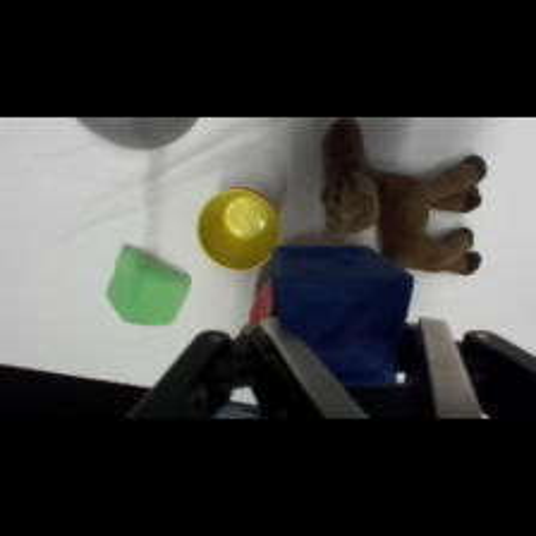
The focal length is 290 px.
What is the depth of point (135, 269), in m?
0.357
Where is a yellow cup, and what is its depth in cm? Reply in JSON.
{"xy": [238, 230], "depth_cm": 35.8}
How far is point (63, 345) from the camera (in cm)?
43.3
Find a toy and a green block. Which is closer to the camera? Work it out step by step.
Toy: at (355, 197), depth ≈ 30.2 cm
Green block: at (144, 290), depth ≈ 35.4 cm
Comparison: 30.2 < 35.4
Closer to the camera: toy
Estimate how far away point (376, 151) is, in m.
0.342
